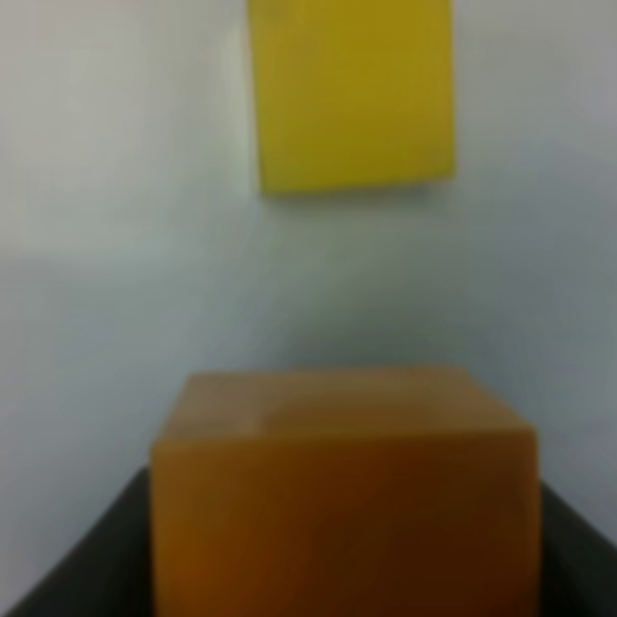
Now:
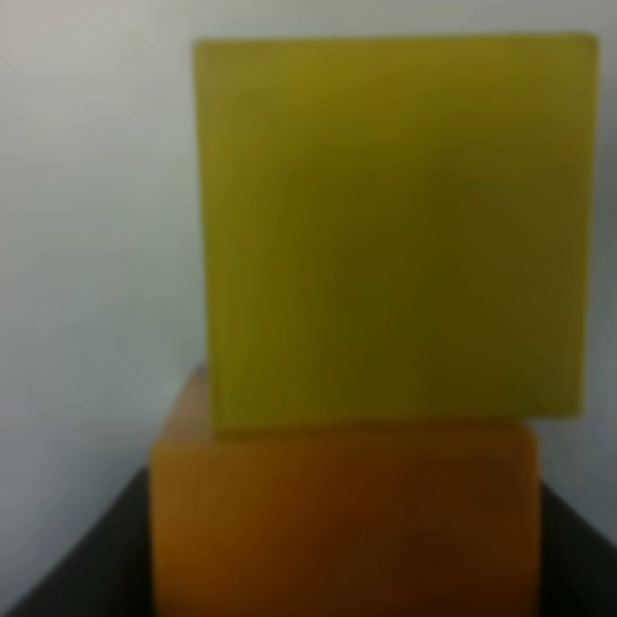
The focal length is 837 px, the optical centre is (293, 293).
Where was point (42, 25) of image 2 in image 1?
[127, 8]
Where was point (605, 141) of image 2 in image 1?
[462, 66]
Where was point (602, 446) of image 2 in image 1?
[478, 258]
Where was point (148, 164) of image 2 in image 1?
[190, 88]
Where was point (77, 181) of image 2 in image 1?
[149, 99]
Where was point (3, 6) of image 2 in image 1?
out of view
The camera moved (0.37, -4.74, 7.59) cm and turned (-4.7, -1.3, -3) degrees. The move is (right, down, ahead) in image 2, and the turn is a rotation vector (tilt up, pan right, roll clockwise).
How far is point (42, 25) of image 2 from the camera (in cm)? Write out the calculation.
Match in image 1: (127, 8)
Lens distortion: small
Corrected for the turn = (127, 8) rotated by (4.7, 1.3, 3) degrees = (159, -78)
Disparity in x = 159 - 42 = 117 px
Pixels from centre = 159 - 293 = -134 px
Depth = (focal length * move right - pixels from centre * move ahead) / disparity = (837 * 0.37 - (-134) * 7.59) / 117 = (309.69 - (-1017.06)) / 117 = 1326.75 / 117 = 11.3 cm
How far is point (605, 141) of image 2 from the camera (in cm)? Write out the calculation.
Match in image 1: (462, 66)
Lens distortion: small
Corrected for the turn = (462, 66) rotated by (4.7, 1.3, 3) degrees = (500, -1)
Disparity in y = -1 - 141 = -142 px
Pixels from centre = -1 - 293 = -294 px
Depth = (focal length * move down - pixels from centre * move ahead) / disparity = (837 * (-4.74) - (-294) * 7.59) / (-142) = (-3967.38 - (-2231.46)) / (-142) = -1735.92 / (-142) = 12.2 cm
